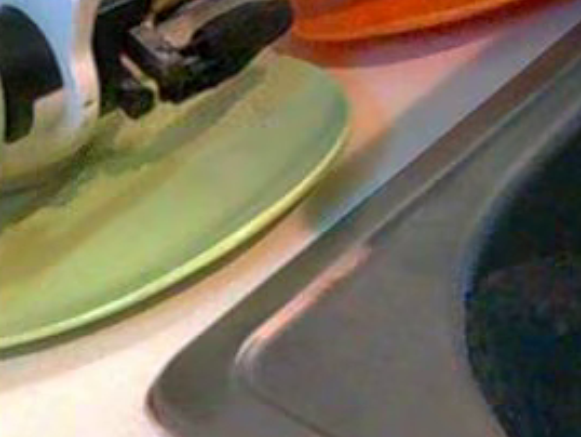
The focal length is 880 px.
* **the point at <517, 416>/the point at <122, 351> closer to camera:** point at <517, 416>
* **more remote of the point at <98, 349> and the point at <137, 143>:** point at <137, 143>
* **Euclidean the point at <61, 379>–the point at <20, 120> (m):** 0.09
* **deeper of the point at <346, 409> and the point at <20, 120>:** point at <20, 120>
